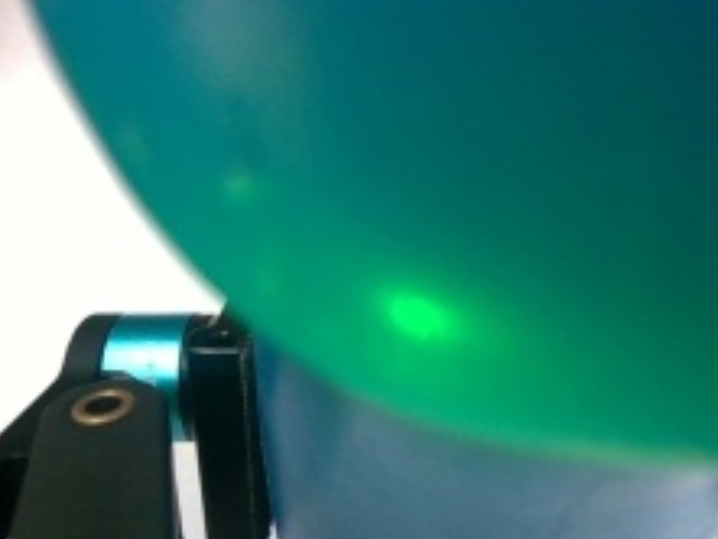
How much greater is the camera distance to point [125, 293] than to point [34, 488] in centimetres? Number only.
17.8

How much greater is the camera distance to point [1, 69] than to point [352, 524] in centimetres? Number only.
23.9

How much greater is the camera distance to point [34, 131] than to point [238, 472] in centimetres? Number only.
19.9

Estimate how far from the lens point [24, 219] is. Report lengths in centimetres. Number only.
26.5

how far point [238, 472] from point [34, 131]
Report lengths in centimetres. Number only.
24.6

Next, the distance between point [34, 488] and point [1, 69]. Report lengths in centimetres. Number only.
30.2

